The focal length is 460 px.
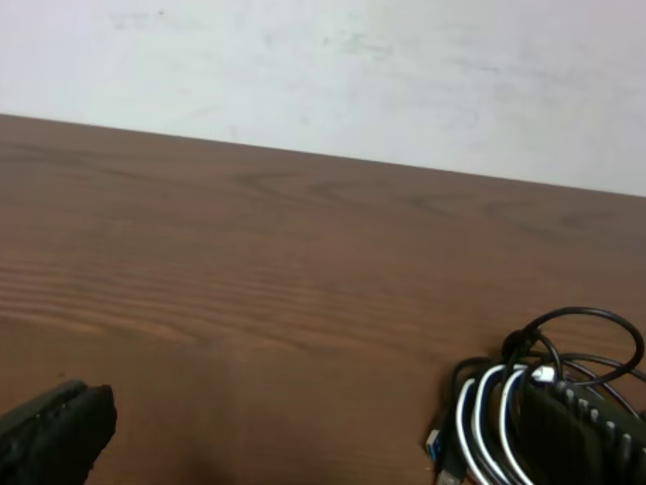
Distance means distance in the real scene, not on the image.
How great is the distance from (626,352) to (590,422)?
0.36 meters

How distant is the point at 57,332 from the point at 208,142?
0.35 meters

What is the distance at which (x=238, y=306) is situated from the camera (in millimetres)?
352

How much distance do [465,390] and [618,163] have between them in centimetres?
50.4

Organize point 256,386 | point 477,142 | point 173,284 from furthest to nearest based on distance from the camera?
point 477,142 > point 173,284 > point 256,386

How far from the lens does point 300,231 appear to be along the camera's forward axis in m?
0.45

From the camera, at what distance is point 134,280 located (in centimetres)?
35.8

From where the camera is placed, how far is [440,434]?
11.02 inches

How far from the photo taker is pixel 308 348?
32.6 centimetres

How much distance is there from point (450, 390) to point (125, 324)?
22.8 cm

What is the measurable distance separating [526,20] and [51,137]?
0.57 meters

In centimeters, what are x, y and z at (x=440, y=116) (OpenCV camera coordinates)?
(14.9, -15.9, 58.3)

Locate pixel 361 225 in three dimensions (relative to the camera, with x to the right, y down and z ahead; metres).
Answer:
(0.039, -0.017, 0.478)

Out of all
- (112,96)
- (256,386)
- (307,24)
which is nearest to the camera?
(256,386)

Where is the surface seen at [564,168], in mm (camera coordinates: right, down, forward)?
(332, -101, 630)

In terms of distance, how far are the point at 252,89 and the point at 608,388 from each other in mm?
471

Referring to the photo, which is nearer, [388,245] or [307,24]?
[388,245]

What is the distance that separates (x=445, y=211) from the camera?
1.732 feet

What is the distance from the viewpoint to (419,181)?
1.915 feet

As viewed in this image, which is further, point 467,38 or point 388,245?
point 467,38

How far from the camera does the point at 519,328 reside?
37.7cm

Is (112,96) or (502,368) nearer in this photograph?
(502,368)

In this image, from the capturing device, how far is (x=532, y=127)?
23.41 inches
